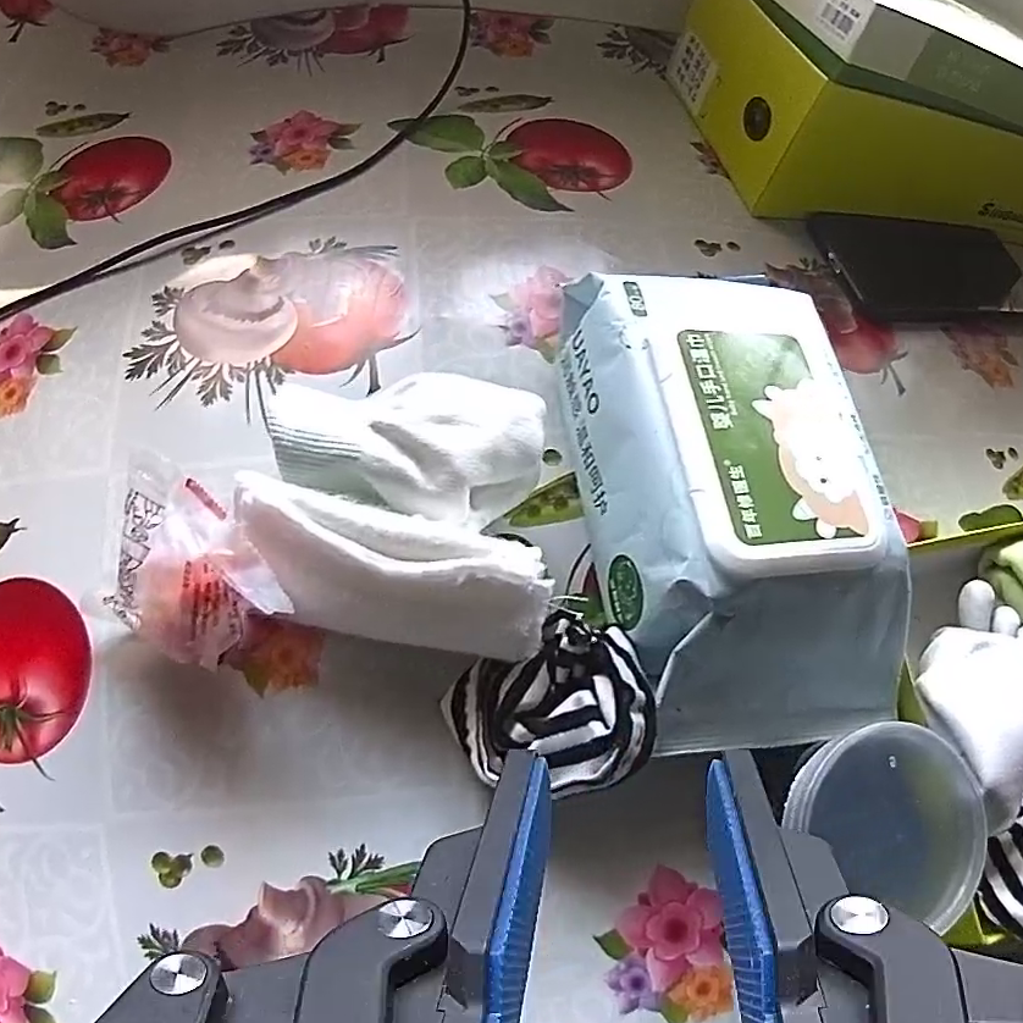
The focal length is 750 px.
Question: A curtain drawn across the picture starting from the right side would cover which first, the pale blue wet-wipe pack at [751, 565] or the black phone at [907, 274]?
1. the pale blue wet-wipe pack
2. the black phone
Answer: 2

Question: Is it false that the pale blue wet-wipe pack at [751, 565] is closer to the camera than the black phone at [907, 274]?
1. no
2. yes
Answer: 1

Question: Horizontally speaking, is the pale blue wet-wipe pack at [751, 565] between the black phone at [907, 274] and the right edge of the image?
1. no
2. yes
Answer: 1

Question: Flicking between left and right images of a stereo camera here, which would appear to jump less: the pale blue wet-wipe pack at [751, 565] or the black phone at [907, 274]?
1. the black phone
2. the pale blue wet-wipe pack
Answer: 1

